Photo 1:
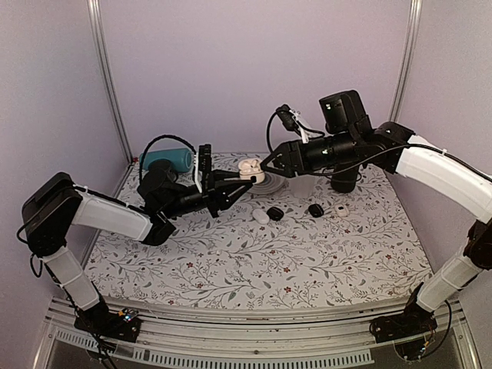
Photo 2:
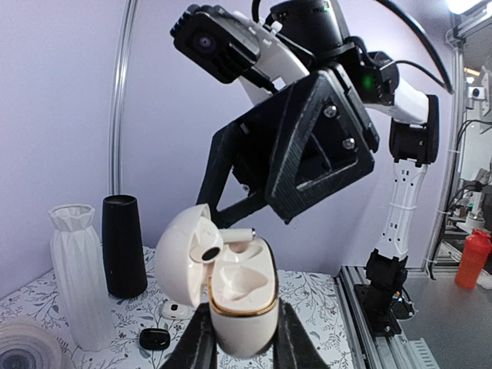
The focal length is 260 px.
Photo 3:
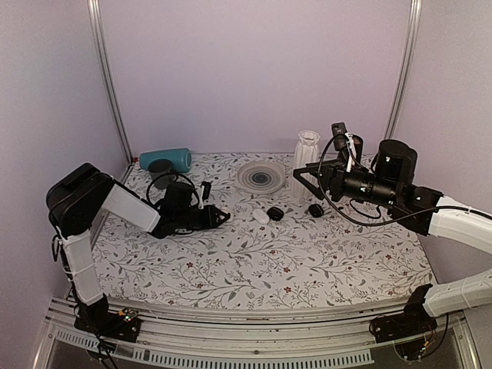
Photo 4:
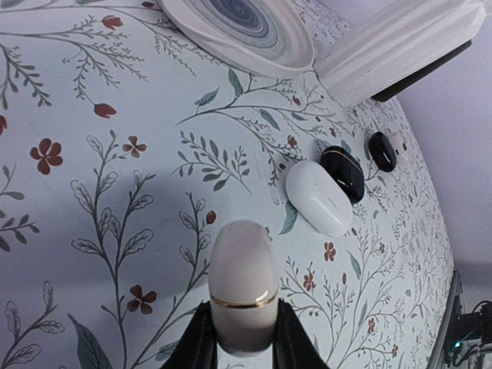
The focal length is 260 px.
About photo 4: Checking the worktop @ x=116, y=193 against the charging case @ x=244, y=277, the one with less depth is the charging case.
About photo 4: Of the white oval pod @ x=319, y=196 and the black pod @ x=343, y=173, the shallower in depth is the white oval pod.
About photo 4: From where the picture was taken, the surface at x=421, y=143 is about 60.0 centimetres away.
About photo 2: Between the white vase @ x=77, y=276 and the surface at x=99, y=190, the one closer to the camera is the white vase @ x=77, y=276.
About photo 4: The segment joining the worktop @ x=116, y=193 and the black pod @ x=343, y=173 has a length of 16.9 centimetres.
